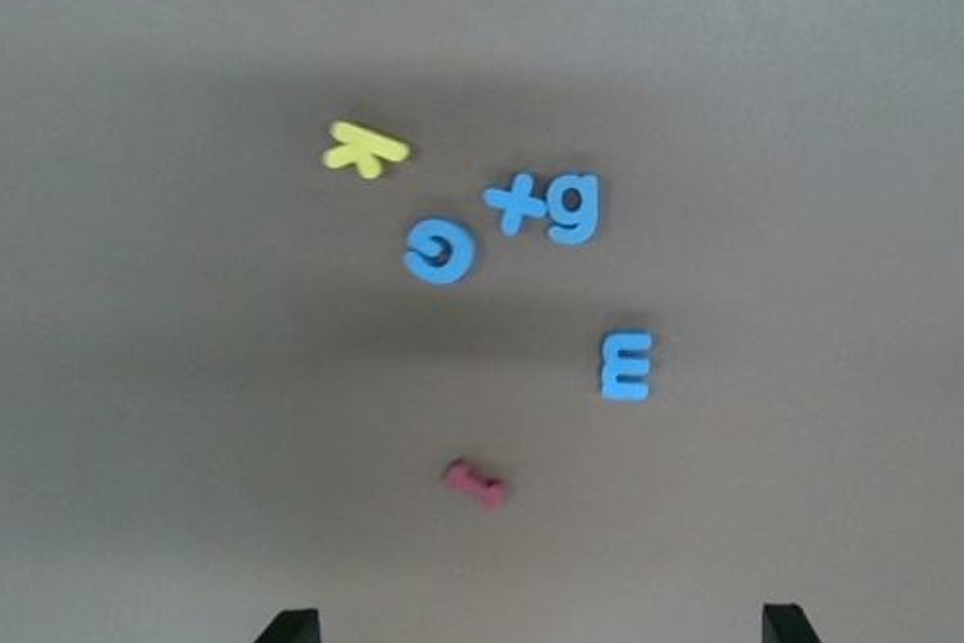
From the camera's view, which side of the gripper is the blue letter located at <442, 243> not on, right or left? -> Right
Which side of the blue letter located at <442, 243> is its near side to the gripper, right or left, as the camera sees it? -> Right
